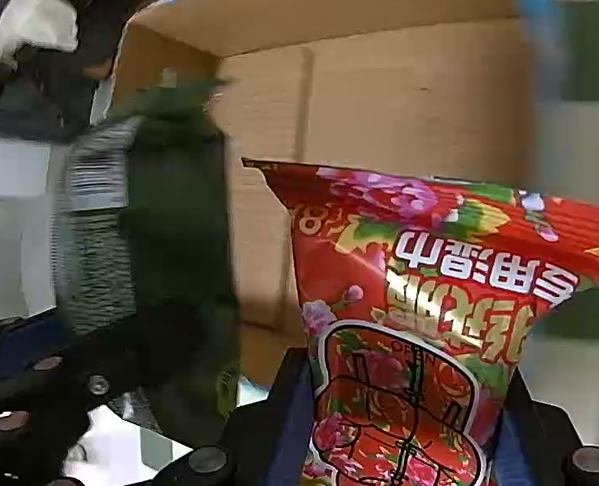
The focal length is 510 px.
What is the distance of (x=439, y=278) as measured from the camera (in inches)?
3.73

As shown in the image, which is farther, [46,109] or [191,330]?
[46,109]

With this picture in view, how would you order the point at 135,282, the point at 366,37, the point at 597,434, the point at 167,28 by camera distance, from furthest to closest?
the point at 167,28 > the point at 366,37 > the point at 597,434 > the point at 135,282

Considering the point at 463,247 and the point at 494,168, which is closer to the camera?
the point at 463,247

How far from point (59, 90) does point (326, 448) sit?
1.805 meters

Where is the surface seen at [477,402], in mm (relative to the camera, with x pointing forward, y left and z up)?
(96, -35, -33)

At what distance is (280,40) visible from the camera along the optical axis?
400 millimetres

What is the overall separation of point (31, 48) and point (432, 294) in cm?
170.9

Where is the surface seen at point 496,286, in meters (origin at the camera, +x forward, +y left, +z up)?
(0.091, -0.037, -0.008)

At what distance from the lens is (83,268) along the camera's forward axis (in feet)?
0.516

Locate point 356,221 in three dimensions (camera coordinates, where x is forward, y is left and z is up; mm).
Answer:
(102, -11, 4)

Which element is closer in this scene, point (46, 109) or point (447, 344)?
point (447, 344)

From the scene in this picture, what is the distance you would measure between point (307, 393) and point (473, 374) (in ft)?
0.118

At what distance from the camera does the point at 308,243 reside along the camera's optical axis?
0.106 meters

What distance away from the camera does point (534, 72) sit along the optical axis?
0.617 ft

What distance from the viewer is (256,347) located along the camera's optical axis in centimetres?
35.6

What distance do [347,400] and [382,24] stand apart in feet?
1.004

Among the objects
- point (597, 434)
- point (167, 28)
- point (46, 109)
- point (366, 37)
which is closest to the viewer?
point (597, 434)

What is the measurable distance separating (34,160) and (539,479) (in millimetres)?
2412

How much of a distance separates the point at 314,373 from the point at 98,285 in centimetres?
8.3

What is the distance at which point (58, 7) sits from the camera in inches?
52.68

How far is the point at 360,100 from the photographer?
36.2 cm

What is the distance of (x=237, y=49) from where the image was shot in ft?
1.415
